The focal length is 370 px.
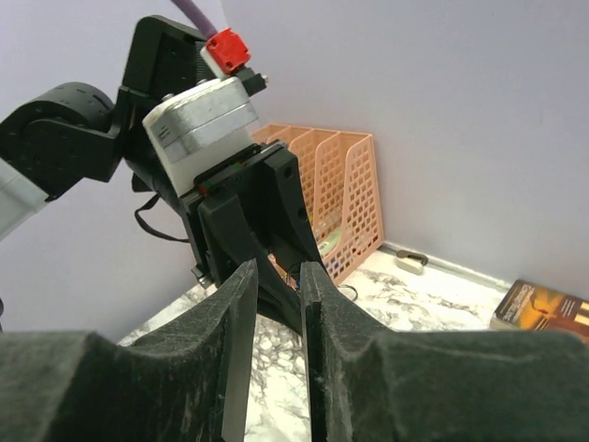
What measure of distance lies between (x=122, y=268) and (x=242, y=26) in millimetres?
624

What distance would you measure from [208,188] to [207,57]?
69mm

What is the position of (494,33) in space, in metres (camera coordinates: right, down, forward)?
(0.288, -0.271, 0.524)

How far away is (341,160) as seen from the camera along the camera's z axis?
2.730 feet

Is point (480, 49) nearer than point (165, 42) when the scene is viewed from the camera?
No

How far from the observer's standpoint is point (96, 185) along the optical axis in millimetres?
739

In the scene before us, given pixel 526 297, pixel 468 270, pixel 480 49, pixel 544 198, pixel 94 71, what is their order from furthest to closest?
pixel 468 270, pixel 94 71, pixel 526 297, pixel 544 198, pixel 480 49

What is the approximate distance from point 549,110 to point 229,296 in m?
0.60

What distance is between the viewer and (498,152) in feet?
1.98

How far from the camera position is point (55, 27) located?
62.9 cm

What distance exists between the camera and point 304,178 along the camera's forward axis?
0.88m

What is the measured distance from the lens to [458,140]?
0.64 m

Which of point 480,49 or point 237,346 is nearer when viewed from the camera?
point 237,346

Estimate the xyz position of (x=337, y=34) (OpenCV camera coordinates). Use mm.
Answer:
(83, -358, 701)

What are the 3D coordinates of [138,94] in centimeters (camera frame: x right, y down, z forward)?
(-11.0, -8.9, 25.8)

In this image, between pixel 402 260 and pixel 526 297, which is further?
pixel 402 260

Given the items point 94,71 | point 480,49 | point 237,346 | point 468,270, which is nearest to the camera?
point 237,346

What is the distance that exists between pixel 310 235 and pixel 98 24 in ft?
2.20

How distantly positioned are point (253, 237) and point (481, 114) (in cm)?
52.4

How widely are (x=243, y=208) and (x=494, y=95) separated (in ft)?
1.67

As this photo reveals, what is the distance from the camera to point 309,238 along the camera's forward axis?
251 mm

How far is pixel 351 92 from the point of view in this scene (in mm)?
748

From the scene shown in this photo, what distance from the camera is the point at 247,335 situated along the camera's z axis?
0.11m
